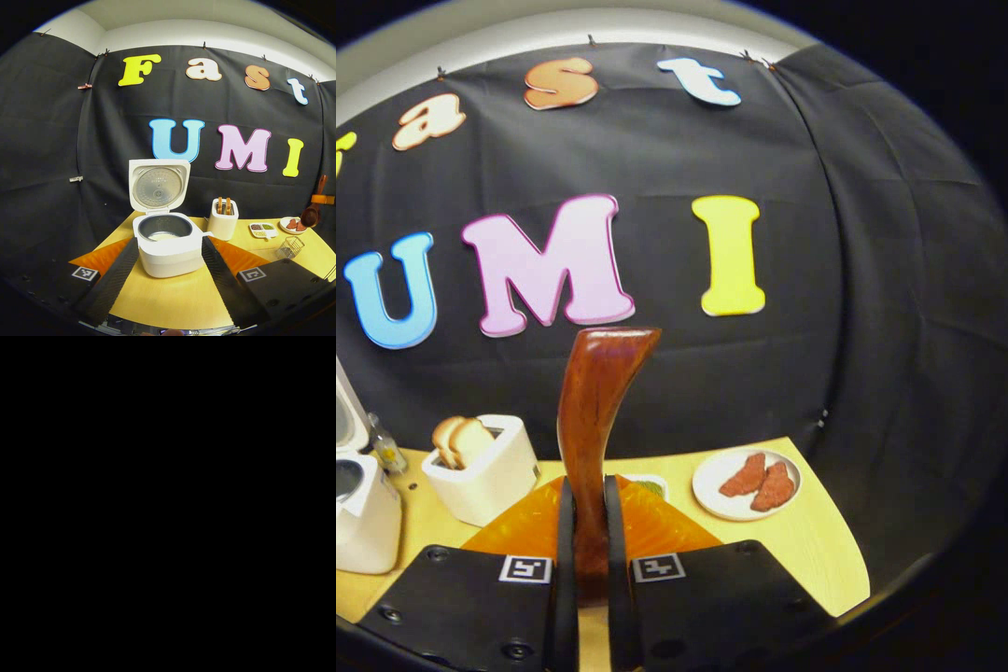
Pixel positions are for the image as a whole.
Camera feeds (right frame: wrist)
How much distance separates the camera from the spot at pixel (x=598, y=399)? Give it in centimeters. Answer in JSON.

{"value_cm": 9.1}

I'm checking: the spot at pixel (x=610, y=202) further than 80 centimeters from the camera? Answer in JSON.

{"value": false}

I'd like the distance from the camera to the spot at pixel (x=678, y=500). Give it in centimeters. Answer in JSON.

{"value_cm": 45.3}

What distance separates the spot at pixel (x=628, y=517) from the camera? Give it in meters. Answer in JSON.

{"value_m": 0.092}

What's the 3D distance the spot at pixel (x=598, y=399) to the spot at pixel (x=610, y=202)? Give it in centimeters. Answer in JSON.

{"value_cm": 59.3}

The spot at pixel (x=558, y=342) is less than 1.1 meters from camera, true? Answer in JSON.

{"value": true}

